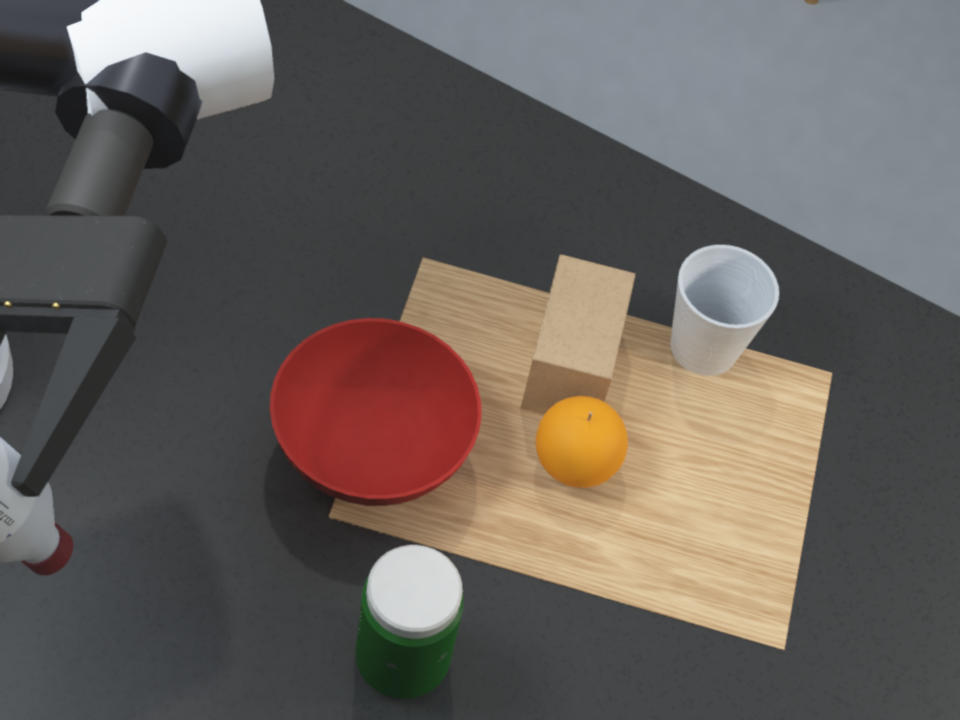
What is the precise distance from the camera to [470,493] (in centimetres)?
131.4

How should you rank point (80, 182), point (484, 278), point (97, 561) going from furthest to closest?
point (484, 278) > point (97, 561) > point (80, 182)

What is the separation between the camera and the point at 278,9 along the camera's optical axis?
1581mm

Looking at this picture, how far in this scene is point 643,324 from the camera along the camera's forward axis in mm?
1424

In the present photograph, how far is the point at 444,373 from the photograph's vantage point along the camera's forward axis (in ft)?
4.354

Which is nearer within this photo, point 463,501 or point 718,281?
point 463,501

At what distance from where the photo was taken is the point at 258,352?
1.366 m

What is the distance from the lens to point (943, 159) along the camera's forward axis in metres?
2.714

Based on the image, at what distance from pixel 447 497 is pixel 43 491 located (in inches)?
17.32

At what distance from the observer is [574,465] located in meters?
1.281

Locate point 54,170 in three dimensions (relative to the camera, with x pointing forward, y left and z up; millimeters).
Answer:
(1446, 371, 165)

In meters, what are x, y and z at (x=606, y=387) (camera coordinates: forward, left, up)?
(1.309, -0.100, -0.022)

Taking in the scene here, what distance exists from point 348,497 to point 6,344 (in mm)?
306

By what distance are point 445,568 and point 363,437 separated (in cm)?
21.3

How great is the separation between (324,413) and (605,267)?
25.8cm

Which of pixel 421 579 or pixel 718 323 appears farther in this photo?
pixel 718 323

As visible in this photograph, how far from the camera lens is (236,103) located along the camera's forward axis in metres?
1.069
